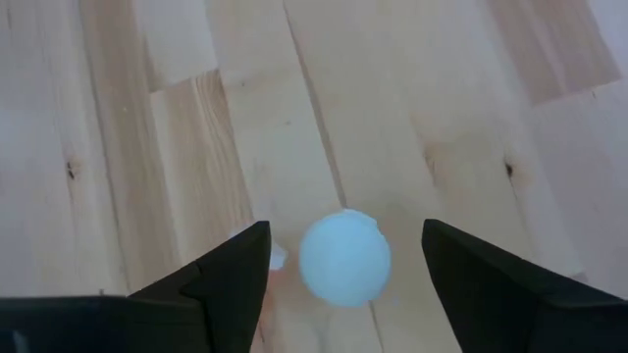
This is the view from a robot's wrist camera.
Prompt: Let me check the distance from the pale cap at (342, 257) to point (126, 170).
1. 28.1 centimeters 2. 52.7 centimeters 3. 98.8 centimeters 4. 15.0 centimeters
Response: 4. 15.0 centimeters

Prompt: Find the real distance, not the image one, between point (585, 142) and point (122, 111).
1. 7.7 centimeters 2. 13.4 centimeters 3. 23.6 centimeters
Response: 3. 23.6 centimeters

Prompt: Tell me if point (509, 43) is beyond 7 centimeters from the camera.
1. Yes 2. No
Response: 1. Yes

